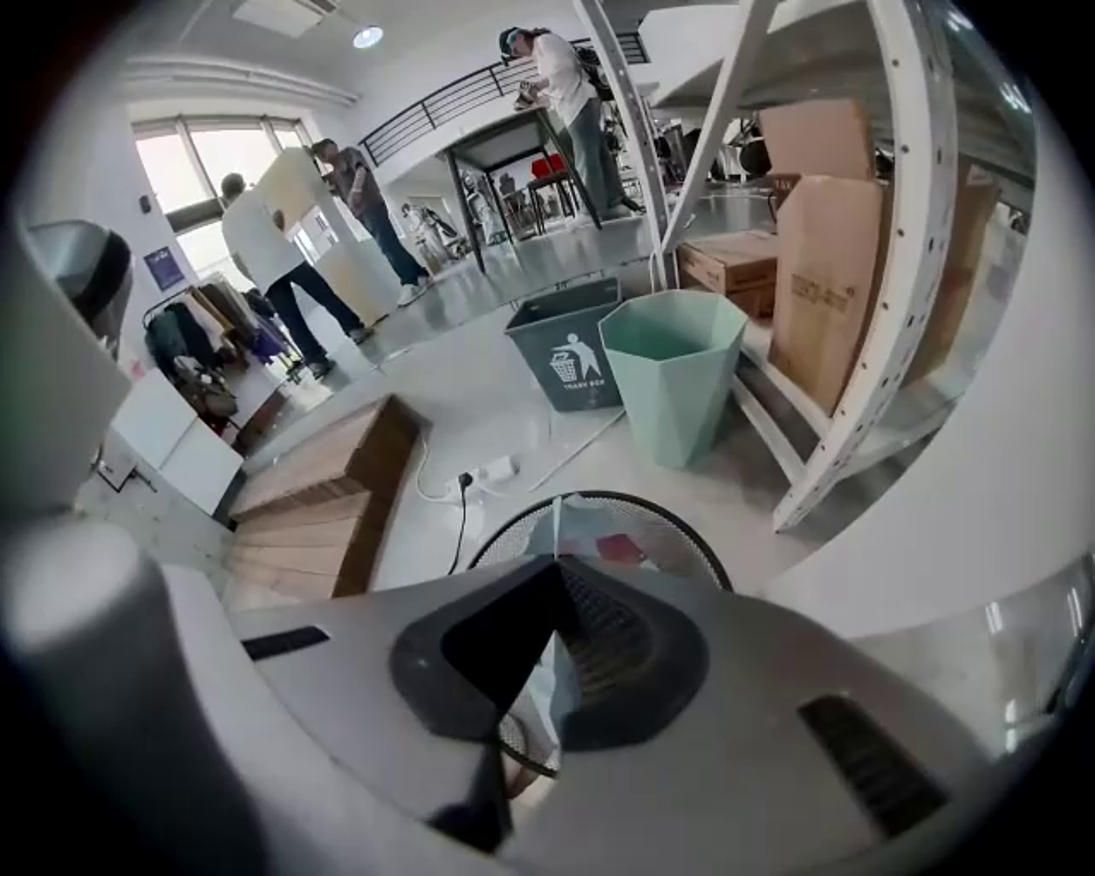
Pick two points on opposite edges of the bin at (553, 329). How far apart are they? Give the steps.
Real size ~ 31.8 cm
Opposite edges: (560, 292), (575, 409)
Apparent size = sqrt((575 - 560)**2 + (409 - 292)**2) = 118 px
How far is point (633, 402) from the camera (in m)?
0.42
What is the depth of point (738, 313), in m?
0.32
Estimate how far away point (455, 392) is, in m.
0.86
